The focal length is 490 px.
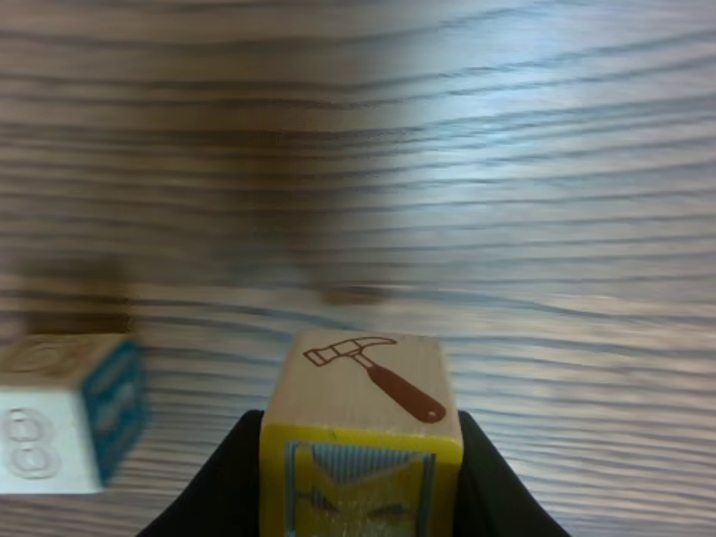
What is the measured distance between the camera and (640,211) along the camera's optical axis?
12.3 centimetres

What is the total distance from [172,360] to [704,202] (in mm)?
146

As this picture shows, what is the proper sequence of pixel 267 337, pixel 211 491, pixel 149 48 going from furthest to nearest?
pixel 267 337 > pixel 149 48 > pixel 211 491

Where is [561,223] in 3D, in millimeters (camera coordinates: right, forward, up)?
(52, 124, 12)

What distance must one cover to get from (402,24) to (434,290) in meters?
0.065

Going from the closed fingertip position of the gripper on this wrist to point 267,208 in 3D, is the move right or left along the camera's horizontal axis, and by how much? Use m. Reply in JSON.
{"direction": "left", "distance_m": 0.019}

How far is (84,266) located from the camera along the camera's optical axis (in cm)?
12.7

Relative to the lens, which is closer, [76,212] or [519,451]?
[76,212]

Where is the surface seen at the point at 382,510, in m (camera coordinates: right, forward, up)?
(0.004, 0.075, -0.038)

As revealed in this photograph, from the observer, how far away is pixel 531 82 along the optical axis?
4.50 inches

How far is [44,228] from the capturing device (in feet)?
0.409

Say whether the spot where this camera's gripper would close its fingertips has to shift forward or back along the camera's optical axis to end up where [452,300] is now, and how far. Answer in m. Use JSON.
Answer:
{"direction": "forward", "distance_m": 0.035}

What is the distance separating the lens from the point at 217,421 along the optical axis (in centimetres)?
14.1

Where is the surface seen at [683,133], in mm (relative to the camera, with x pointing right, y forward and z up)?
(78, 118, 33)

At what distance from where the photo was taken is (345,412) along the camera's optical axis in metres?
0.075

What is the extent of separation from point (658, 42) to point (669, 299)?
0.211 ft

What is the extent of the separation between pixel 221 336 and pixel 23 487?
0.189 ft

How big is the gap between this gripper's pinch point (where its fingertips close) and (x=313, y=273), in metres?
0.047

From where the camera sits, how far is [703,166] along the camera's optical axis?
0.394ft

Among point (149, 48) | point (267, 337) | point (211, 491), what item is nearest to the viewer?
point (211, 491)

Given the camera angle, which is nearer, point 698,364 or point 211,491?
point 211,491

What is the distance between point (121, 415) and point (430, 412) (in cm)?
9.0

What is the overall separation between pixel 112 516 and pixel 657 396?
0.171 metres

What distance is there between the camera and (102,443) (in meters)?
0.116

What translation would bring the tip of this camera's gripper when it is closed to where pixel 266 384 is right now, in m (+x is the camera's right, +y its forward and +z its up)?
(-0.023, 0.043, 0.001)

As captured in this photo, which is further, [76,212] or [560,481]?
[560,481]

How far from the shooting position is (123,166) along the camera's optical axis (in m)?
0.120
